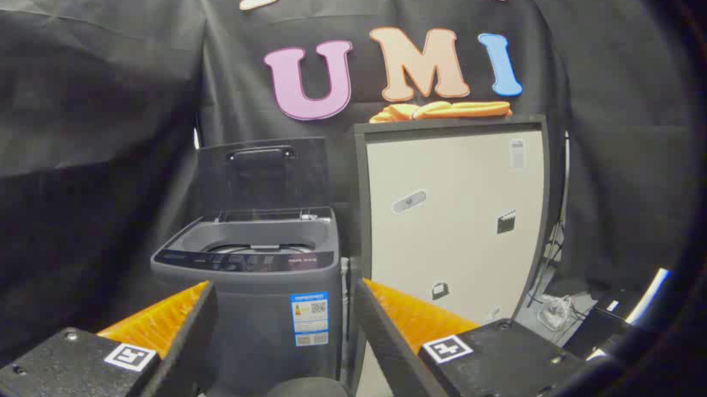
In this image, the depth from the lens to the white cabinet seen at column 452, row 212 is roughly 455 millimetres.
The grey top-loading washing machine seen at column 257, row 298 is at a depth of 456 millimetres.
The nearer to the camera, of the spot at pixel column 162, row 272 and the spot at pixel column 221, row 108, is the spot at pixel column 162, row 272.
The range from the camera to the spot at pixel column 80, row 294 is 346 millimetres.
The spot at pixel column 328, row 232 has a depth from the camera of 626 millimetres.
